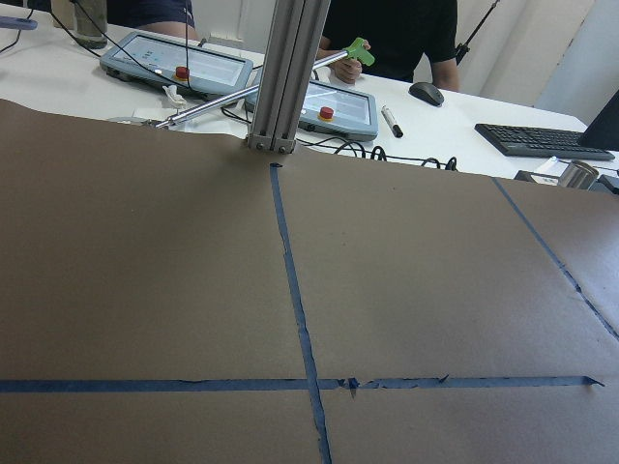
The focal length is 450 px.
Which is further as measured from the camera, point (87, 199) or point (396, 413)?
point (87, 199)

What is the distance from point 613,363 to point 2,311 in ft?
2.01

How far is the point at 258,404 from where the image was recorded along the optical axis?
36.1 centimetres

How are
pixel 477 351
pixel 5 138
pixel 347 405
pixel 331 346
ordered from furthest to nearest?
pixel 5 138 > pixel 477 351 > pixel 331 346 > pixel 347 405

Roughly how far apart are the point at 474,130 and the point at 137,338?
43.44 inches

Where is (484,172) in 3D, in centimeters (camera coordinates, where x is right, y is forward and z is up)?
(40.1, 103.7, 14.3)

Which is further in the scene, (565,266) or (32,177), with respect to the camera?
(565,266)

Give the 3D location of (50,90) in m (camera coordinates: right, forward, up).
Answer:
(-0.481, 0.832, 0.268)

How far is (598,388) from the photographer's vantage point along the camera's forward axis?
468 millimetres

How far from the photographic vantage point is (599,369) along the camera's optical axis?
1.607 ft

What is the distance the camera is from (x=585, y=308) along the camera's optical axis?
56.8cm

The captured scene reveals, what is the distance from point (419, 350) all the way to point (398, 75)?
128.5cm

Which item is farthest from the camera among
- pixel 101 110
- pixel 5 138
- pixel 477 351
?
pixel 101 110

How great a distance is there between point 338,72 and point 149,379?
1.07 m

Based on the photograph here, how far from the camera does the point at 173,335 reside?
38.9cm

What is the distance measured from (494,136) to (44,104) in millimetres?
1030

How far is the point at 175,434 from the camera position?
1.073ft

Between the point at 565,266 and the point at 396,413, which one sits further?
the point at 565,266

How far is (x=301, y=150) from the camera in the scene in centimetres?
68.8

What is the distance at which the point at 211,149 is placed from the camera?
627 millimetres

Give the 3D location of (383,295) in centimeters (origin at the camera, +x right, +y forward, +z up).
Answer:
(8.1, 49.4, -6.7)

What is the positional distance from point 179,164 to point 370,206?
0.856ft

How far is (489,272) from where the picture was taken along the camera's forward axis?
57.7cm
